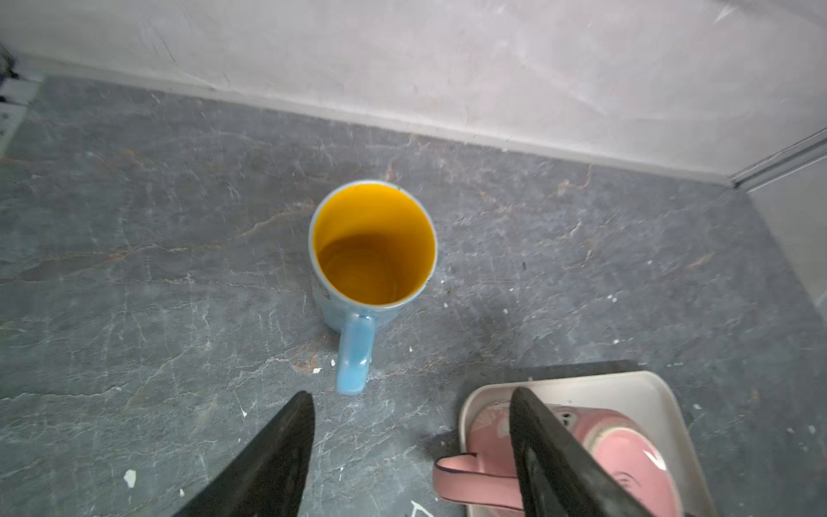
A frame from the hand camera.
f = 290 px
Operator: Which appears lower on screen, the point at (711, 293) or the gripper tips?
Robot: The gripper tips.
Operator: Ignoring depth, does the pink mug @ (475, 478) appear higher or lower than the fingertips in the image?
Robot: Lower.
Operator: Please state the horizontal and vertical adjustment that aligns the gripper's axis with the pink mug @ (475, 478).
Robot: Right by 0.042 meters and down by 0.125 meters.
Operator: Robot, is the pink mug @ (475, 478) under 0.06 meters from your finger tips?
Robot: No.
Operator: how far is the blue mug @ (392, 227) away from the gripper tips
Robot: 0.151 meters.
